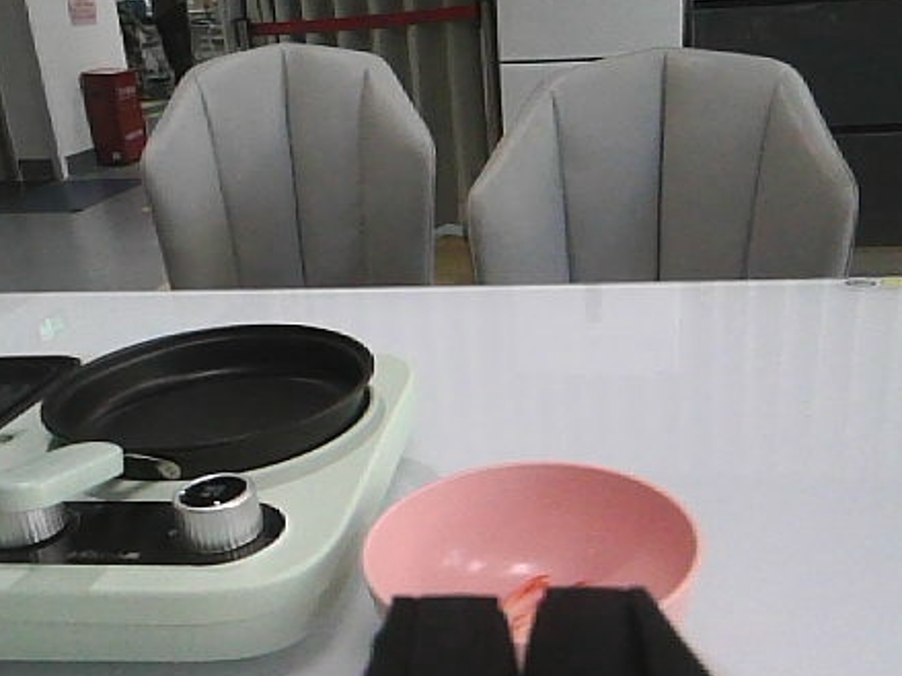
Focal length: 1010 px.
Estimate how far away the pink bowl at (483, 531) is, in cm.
40.0
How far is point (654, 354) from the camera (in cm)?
74.5
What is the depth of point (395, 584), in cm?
39.5
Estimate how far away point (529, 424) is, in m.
0.641
